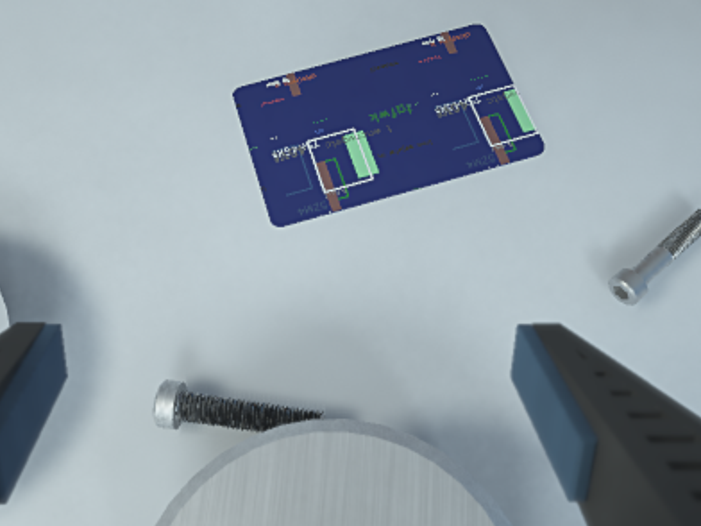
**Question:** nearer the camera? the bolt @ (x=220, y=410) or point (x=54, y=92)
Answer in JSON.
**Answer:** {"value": "bolt @ (x=220, y=410)"}

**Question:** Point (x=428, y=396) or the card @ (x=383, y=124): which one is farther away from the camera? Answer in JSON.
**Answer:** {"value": "card @ (x=383, y=124)"}

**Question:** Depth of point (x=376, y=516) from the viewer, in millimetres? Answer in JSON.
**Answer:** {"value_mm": 168}

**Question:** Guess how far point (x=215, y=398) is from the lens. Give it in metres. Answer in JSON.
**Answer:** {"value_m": 0.208}

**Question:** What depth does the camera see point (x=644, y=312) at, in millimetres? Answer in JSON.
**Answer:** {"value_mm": 225}

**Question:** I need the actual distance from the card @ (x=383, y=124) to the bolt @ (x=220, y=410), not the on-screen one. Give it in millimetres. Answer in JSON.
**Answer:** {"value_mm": 103}

